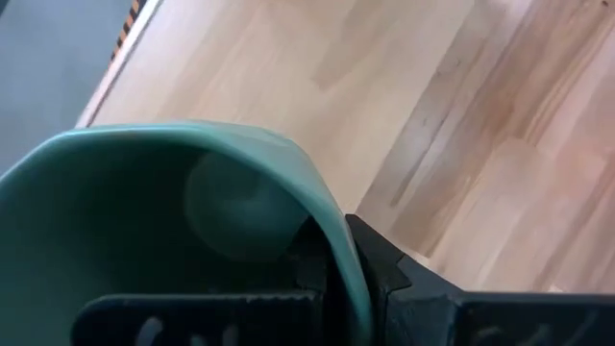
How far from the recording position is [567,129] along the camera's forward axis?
0.24 metres

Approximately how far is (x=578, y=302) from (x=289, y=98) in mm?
200

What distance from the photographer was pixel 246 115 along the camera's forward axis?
220 millimetres

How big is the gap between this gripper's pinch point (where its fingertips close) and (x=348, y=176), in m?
0.11

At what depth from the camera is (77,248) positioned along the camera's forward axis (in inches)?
4.26

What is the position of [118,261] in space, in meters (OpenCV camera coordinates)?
(-0.075, 0.034, 0.121)

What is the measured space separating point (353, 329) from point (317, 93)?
0.574ft

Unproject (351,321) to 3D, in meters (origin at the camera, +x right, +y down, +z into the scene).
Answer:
(0.009, 0.031, 0.067)

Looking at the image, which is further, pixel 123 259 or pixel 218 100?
pixel 218 100

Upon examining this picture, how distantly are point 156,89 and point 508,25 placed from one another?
28.2 centimetres

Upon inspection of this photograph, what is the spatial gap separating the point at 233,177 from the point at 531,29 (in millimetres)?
268

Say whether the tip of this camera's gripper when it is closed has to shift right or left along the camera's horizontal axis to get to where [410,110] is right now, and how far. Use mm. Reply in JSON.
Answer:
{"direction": "right", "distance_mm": 59}

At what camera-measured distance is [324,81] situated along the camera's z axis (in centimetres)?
21.7

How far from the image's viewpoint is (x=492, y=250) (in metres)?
0.24

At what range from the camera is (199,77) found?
0.22m

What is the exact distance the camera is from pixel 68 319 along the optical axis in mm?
106

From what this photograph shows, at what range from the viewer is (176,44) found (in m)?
0.23

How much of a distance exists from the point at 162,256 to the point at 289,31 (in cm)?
17.0

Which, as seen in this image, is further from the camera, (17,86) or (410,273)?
(17,86)

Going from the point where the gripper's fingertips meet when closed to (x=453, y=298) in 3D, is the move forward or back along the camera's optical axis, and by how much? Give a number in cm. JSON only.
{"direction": "back", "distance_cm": 7.2}

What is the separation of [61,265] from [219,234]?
6.2 cm

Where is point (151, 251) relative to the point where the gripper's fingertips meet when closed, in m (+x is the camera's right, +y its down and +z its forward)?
(-0.077, 0.013, 0.022)

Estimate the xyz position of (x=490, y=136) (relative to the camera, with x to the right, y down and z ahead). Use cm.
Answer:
(14.6, -3.1, 24.9)

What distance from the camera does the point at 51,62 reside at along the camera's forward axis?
45.46 inches

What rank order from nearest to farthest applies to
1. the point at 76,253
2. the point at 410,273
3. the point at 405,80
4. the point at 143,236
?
the point at 410,273
the point at 76,253
the point at 143,236
the point at 405,80

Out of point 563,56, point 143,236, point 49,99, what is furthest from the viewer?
point 49,99
